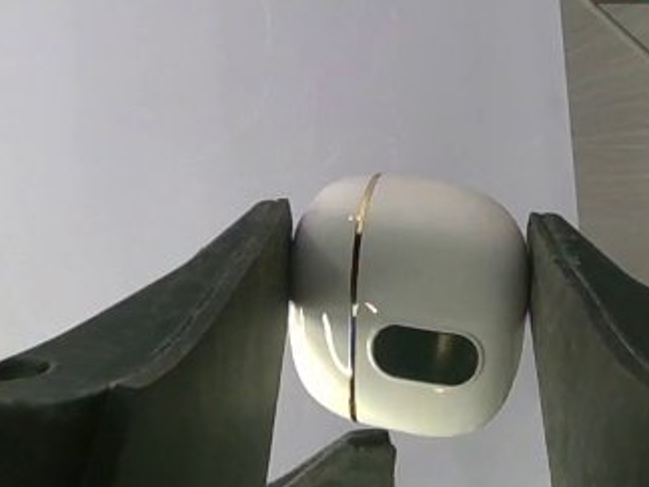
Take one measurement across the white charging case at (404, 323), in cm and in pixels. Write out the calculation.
Actual size ≈ 4.7 cm
Opposite edges: (392, 427), (422, 178)
Apparent size = √((422 − 392)² + (427 − 178)²) = 251 px
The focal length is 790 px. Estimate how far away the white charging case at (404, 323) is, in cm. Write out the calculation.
Distance = focal length × actual size ÷ apparent size = 790 × 4.7 ÷ 251 = 14.8 cm
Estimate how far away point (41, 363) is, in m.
0.076
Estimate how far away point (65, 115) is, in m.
0.746
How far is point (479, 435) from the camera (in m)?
0.838
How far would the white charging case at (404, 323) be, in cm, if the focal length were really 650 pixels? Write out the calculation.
Distance = focal length × actual size ÷ apparent size = 650 × 4.7 ÷ 251 = 12.2 cm
